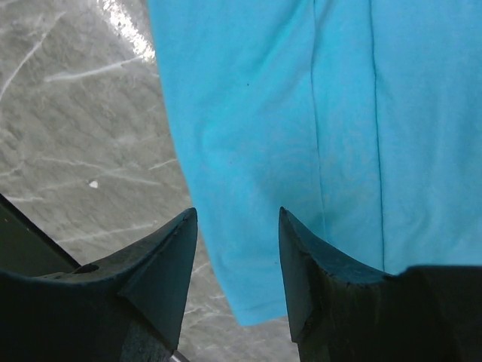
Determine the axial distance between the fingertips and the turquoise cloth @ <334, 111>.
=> approximately 3.5in
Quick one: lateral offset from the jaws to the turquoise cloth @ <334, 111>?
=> 2.6in right
